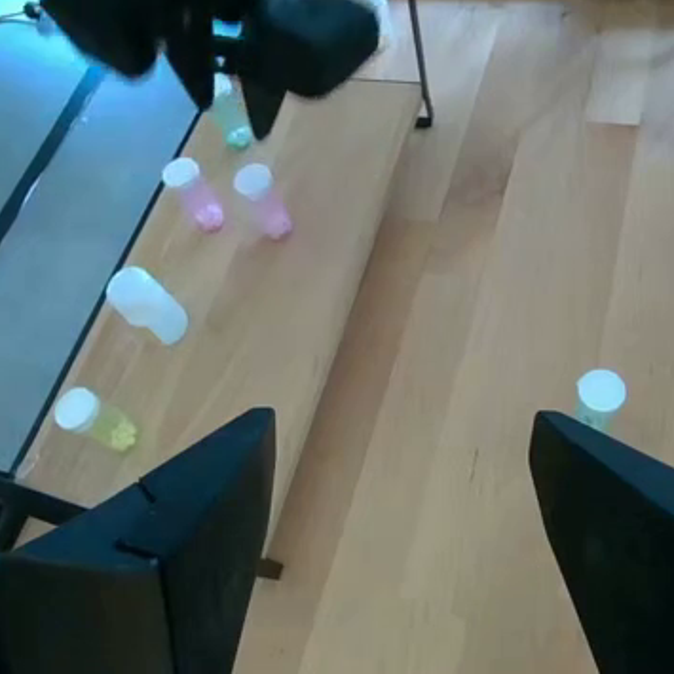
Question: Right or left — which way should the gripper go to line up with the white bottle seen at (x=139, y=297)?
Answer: left

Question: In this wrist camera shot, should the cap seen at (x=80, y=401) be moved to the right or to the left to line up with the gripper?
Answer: right

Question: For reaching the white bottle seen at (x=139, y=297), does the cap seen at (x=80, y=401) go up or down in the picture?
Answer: up

